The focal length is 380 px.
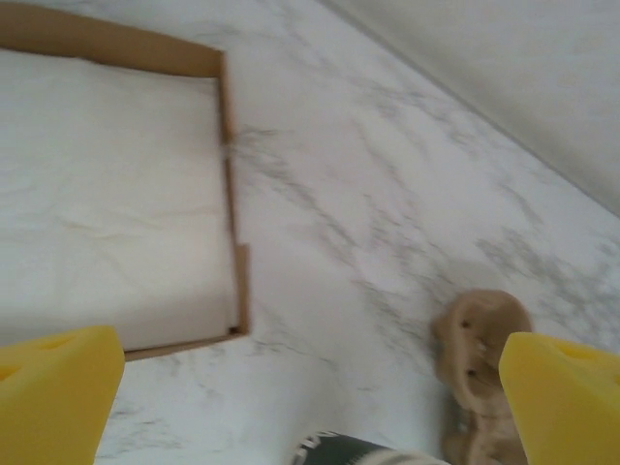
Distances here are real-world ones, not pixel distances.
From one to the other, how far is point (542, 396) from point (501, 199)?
0.438 m

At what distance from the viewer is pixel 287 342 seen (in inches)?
12.21

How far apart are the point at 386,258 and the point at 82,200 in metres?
0.261

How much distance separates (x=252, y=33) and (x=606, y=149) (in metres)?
0.478

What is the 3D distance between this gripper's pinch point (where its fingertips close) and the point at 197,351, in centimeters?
21.0

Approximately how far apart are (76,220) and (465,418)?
1.125 feet

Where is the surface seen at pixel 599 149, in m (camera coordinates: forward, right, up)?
(0.503, 0.390, 0.109)

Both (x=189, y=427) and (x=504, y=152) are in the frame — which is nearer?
(x=189, y=427)

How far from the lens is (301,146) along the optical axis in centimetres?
35.8

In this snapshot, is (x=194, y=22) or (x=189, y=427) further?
(x=194, y=22)

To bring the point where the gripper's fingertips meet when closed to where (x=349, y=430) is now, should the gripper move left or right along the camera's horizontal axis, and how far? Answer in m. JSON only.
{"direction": "right", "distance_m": 0.033}

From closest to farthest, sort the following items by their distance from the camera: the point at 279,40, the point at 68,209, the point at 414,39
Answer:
the point at 68,209
the point at 279,40
the point at 414,39

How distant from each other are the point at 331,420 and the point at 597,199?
532mm

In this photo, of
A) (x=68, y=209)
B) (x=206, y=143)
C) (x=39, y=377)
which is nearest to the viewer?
(x=39, y=377)

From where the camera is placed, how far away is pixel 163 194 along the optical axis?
0.900 ft

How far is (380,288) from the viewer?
14.22 inches

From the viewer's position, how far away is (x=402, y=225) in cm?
39.0

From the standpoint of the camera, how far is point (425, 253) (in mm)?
396

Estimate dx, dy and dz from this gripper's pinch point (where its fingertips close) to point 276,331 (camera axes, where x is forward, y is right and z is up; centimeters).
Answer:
(21.3, -2.7, -5.2)

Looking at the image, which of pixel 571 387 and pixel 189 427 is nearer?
pixel 571 387

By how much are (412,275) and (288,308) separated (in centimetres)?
13.9

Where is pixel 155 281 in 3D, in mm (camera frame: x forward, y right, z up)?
(259, -105, -35)

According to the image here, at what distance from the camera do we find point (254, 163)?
333mm

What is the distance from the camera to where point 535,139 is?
0.519 m

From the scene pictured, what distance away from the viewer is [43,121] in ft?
0.815

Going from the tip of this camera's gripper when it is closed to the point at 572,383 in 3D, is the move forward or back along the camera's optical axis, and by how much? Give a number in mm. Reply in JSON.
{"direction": "back", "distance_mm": 25}

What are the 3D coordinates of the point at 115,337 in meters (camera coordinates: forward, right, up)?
(0.092, -0.047, -0.026)
